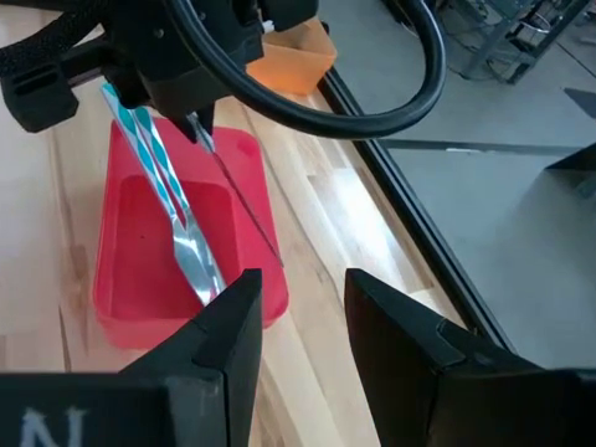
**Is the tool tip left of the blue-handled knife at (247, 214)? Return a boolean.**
false

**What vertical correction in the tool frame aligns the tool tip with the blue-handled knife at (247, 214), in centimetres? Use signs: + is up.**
-6.9

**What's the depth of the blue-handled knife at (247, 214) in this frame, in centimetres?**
37.2

